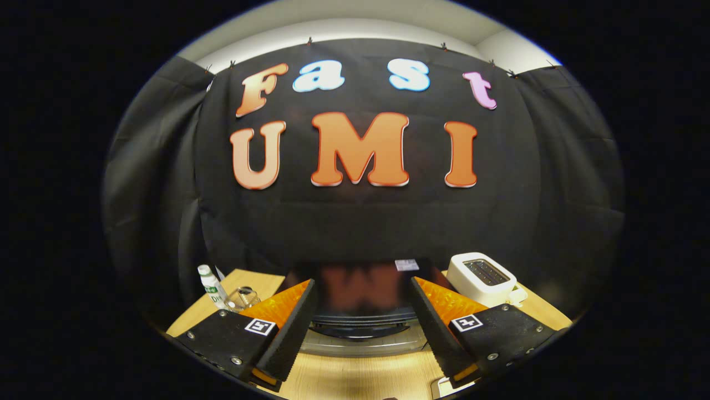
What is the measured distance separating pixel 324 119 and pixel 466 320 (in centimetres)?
69.6

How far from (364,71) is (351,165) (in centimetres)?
47.8

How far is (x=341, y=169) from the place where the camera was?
609 millimetres

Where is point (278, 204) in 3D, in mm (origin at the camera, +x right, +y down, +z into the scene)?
(-309, -14, 641)

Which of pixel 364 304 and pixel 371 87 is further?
pixel 371 87

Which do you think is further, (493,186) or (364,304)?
(493,186)

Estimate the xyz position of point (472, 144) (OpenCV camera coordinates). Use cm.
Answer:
(45.3, -28.8, 58.8)

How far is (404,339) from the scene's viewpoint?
0.279m

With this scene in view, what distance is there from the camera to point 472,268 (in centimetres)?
36.0

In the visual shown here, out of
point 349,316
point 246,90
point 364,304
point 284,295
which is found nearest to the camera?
point 284,295

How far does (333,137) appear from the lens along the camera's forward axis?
1.933 feet

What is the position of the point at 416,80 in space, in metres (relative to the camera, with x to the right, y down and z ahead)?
(0.232, -0.599, 0.545)

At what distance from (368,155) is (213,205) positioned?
0.756m

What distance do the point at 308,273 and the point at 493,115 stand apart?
0.990m

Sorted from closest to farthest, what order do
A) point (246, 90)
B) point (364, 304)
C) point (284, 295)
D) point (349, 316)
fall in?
1. point (284, 295)
2. point (349, 316)
3. point (364, 304)
4. point (246, 90)

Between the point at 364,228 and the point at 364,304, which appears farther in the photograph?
the point at 364,228

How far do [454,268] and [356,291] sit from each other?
0.290 metres

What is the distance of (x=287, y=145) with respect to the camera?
1.967 feet

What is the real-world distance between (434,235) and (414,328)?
41.6cm

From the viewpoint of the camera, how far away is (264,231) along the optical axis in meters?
0.668

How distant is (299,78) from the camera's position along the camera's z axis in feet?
1.800

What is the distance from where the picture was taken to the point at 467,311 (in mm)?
75

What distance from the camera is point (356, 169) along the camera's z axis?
607 millimetres
